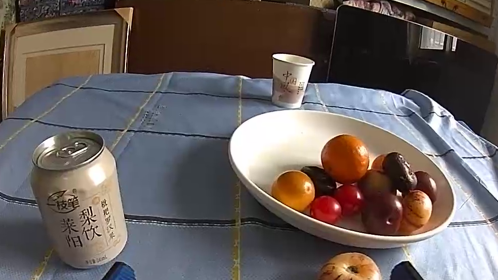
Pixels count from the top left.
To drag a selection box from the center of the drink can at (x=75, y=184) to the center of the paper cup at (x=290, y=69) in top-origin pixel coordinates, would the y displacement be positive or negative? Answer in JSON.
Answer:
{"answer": "negative"}
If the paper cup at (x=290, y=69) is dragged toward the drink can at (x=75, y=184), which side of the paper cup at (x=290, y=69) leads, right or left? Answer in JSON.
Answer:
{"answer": "left"}
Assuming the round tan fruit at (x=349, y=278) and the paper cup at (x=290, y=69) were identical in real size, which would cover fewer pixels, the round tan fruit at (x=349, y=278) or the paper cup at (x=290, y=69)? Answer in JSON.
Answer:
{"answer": "the paper cup"}
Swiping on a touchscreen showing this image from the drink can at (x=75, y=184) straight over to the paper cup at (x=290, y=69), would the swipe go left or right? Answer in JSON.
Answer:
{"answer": "right"}
